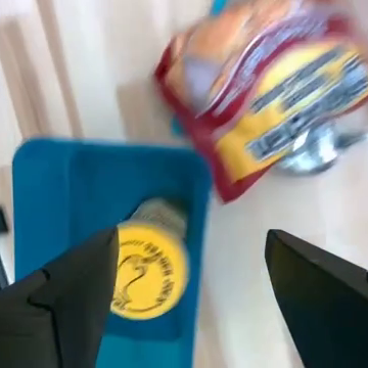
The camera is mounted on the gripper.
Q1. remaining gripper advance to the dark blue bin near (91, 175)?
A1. 0.165 m

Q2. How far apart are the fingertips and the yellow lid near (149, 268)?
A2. 0.060 m

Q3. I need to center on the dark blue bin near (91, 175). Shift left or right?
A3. left

